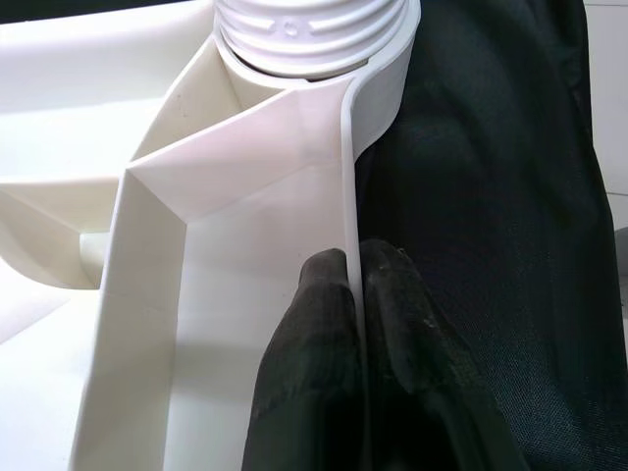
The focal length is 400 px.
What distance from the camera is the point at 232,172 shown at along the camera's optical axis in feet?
0.45

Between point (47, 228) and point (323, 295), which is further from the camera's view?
point (47, 228)

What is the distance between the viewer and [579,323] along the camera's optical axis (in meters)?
0.11

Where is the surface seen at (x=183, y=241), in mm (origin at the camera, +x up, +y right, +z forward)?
(-3, -50, 151)

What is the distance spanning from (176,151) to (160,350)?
0.06 meters

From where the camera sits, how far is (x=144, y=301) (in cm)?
12.5

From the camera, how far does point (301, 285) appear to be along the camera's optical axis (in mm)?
77

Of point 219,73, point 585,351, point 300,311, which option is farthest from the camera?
point 219,73

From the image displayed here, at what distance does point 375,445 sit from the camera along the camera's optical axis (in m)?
0.06

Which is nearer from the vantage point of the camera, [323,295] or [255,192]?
[323,295]

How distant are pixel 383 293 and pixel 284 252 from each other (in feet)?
0.25

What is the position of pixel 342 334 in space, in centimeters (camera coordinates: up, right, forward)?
(-1.5, 0.4, 6.2)

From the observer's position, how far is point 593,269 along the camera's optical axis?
11.4 centimetres

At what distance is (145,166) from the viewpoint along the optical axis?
125mm

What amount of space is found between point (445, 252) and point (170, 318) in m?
0.09

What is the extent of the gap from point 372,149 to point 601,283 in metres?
0.08

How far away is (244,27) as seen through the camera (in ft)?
0.36

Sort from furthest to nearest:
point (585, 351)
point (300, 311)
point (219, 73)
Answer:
point (219, 73) → point (585, 351) → point (300, 311)

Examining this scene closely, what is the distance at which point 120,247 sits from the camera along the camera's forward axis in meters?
0.12

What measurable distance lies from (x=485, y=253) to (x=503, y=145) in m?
0.04

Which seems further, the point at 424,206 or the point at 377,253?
the point at 424,206

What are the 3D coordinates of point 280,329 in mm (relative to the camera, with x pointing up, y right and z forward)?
(-16, -7, 70)

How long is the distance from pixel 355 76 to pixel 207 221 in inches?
3.04
